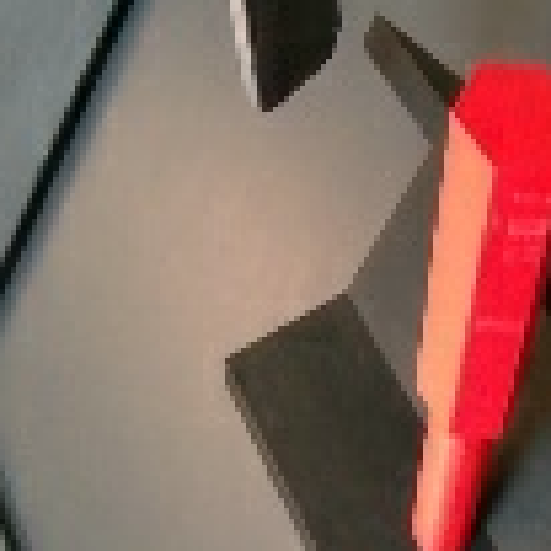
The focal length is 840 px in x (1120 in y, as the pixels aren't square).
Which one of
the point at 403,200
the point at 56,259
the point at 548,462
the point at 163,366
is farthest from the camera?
the point at 56,259

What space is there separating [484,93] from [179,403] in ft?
0.621

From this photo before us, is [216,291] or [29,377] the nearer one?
[216,291]

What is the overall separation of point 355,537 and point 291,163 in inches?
4.17

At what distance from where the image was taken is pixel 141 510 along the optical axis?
1.018 ft

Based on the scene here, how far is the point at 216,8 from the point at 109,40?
0.065 m

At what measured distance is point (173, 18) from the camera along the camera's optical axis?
0.328 m

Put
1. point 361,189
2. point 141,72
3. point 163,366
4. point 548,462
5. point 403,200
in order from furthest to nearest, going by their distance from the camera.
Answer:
point 141,72
point 163,366
point 361,189
point 403,200
point 548,462

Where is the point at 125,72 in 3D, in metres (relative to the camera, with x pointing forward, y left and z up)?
(0.344, 0.057, 0.059)

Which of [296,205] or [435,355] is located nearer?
[435,355]

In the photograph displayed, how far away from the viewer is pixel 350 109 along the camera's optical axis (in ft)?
0.860

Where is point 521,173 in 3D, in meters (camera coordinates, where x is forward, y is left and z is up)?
(0.126, -0.038, 0.012)

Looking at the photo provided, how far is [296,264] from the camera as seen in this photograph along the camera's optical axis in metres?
0.270

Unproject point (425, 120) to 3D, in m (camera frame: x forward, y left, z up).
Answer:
(0.183, -0.033, 0.025)

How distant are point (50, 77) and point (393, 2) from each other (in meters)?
0.157

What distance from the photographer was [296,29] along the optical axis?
168 mm

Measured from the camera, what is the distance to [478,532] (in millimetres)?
205

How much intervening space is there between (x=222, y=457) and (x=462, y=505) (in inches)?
4.50

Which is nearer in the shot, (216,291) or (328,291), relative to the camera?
(328,291)

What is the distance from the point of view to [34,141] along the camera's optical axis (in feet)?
1.187

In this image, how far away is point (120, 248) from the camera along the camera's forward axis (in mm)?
335

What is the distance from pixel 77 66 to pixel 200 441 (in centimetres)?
12.8

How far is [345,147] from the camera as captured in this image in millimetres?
262
